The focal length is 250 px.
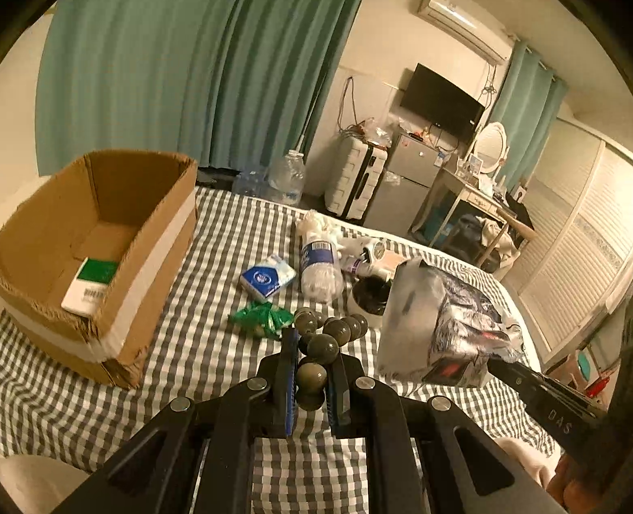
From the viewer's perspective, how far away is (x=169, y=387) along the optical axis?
0.687ft

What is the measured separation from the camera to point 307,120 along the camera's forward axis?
1.79 m

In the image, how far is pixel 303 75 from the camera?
5.102 ft

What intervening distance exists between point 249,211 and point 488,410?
57.0 cm

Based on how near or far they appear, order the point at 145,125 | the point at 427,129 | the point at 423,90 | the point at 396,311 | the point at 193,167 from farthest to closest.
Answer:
the point at 427,129
the point at 423,90
the point at 145,125
the point at 193,167
the point at 396,311

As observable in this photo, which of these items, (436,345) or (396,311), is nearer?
(436,345)

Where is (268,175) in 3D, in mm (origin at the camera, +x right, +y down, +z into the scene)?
(-314, -539, 1569)

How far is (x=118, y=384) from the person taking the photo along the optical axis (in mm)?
173

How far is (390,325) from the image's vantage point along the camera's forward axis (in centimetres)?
14.1

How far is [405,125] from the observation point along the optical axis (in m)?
1.72

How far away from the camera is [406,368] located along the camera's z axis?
0.415 ft

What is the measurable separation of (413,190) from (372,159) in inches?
15.79

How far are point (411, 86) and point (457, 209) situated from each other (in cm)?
102.8

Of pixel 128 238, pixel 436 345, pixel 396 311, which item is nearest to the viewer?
pixel 436 345

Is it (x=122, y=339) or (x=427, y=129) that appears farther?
(x=427, y=129)

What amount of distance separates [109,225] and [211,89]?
1.78 meters

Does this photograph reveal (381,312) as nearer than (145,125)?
Yes

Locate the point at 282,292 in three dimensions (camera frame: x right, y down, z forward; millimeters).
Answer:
(-51, 53, 373)

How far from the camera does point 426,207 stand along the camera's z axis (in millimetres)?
2068

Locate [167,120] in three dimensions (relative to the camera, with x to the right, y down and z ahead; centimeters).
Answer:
(-92.1, -88.1, 119.1)

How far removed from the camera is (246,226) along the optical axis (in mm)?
448

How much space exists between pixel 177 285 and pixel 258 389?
0.30 meters

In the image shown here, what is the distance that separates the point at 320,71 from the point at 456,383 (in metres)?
2.08
